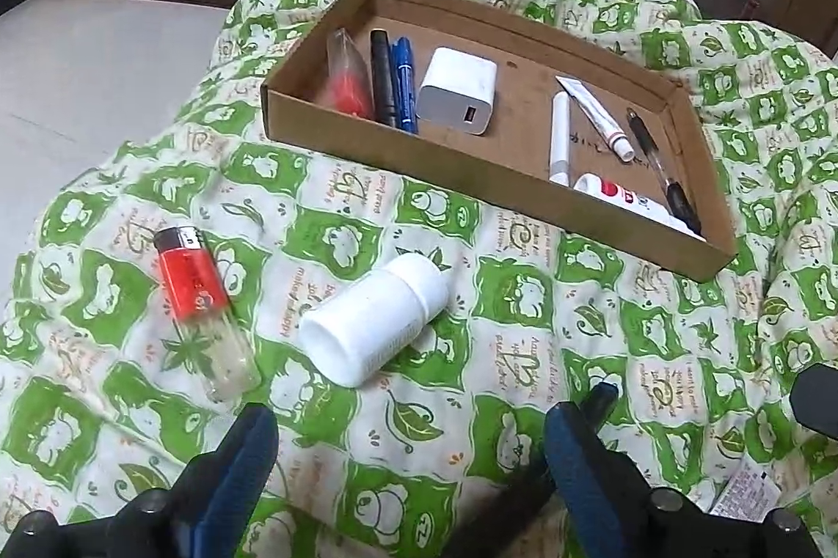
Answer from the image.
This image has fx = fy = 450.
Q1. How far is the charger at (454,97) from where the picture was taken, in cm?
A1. 25.5

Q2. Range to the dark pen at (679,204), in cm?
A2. 27.9

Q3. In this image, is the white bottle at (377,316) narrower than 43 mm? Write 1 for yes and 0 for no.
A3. 1

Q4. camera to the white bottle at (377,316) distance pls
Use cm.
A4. 16.3

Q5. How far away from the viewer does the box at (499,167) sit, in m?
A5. 0.221

